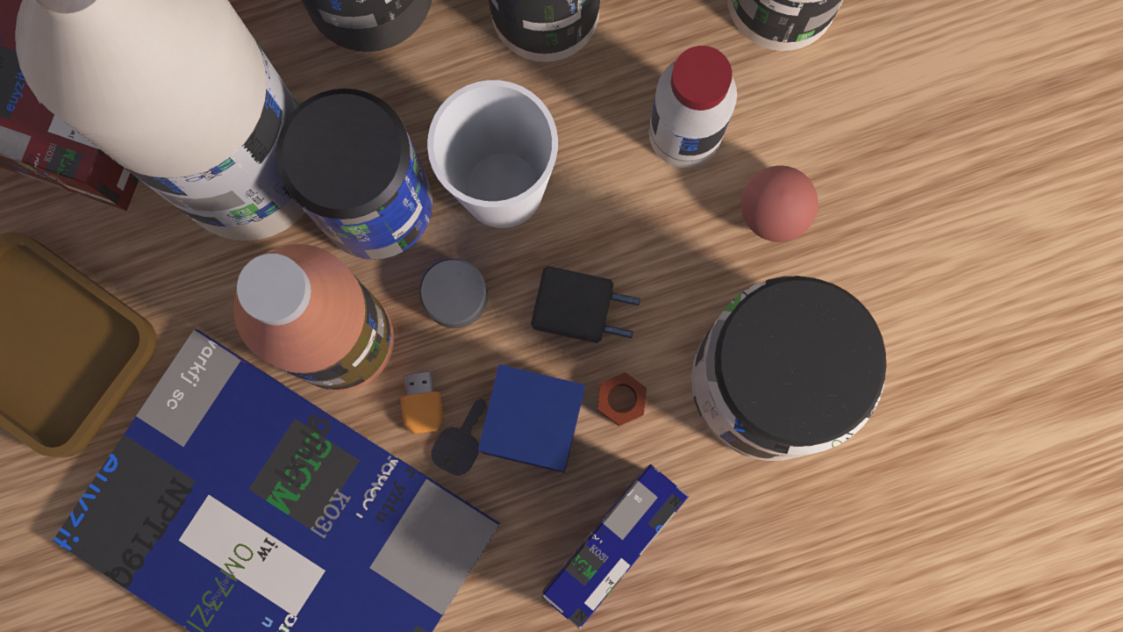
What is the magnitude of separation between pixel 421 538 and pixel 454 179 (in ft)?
0.646

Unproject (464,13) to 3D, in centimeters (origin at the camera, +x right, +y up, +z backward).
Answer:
(-5.7, 17.7, -83.2)

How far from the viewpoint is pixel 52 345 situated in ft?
2.640

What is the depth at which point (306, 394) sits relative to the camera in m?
0.803

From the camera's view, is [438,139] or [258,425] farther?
[258,425]

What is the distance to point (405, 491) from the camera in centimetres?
78.4

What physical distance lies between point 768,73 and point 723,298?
0.443 ft

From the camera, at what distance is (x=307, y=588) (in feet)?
2.549

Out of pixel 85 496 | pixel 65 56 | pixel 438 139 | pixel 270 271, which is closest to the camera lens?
pixel 65 56

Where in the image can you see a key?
(459, 443)

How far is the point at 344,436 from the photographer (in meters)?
0.788

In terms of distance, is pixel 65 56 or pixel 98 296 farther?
pixel 98 296

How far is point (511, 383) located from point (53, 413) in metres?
0.263

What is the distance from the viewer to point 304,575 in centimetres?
77.8

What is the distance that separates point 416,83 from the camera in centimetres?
82.7

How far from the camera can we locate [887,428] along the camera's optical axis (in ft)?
2.616

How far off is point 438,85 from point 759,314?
253mm

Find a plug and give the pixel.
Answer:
[576,305]

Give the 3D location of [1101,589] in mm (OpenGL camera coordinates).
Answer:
(298, -151, -784)
